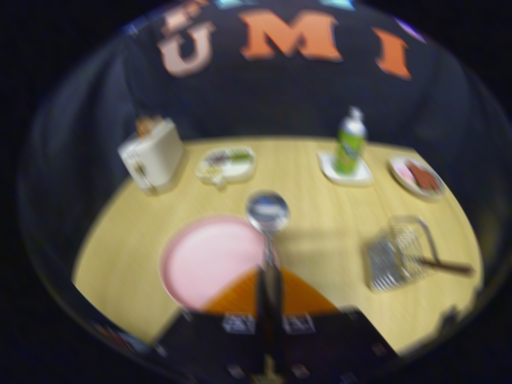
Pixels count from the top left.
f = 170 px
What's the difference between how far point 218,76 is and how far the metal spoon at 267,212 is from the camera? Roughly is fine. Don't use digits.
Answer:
three hundred eighty millimetres
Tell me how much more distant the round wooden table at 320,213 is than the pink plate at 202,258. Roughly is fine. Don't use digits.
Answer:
fifty-nine millimetres
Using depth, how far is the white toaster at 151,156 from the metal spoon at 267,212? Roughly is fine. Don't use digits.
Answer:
three hundred eighty-three millimetres
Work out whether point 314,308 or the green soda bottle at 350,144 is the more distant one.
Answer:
the green soda bottle at 350,144
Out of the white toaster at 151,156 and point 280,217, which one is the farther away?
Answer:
the white toaster at 151,156
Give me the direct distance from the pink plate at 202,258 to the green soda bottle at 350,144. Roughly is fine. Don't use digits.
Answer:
four hundred seventeen millimetres
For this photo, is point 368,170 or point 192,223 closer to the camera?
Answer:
point 192,223
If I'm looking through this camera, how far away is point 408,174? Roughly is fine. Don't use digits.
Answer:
three hundred sixty-nine millimetres
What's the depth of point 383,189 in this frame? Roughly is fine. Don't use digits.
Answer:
three hundred sixty-six millimetres
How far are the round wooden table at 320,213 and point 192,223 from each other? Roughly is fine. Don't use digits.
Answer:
two hundred sixty millimetres
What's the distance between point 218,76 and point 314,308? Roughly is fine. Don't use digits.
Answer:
eight hundred one millimetres
